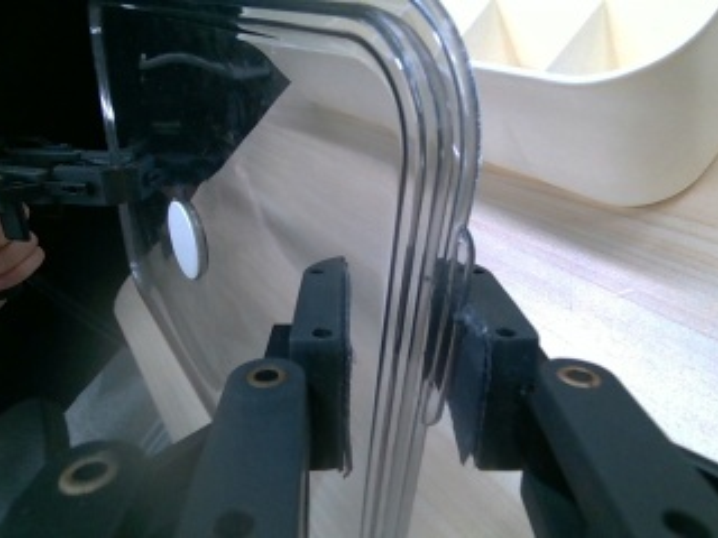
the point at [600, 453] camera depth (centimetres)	5.8
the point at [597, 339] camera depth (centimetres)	17.8
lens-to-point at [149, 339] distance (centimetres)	33.6
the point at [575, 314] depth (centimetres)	18.6
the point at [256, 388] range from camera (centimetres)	6.8
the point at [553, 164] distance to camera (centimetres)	19.9
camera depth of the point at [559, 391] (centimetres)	7.0
